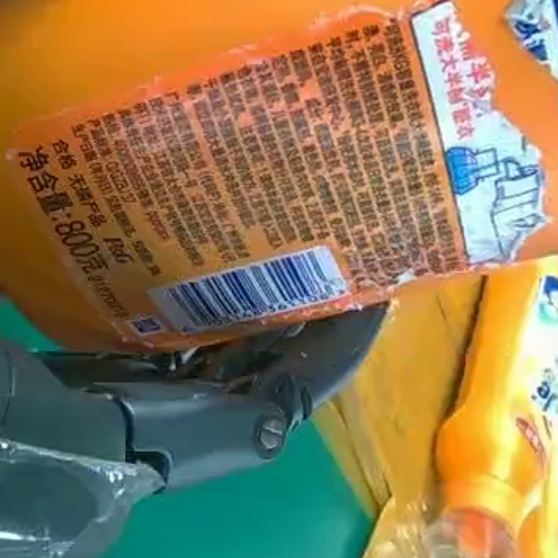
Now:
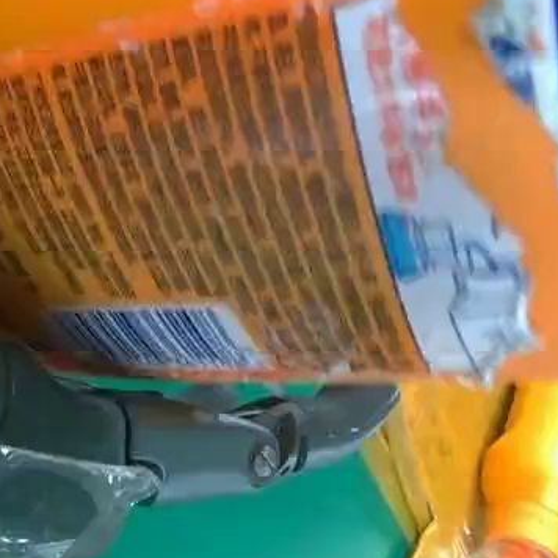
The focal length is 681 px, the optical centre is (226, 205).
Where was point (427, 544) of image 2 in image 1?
[386, 521]
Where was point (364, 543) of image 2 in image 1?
[327, 519]
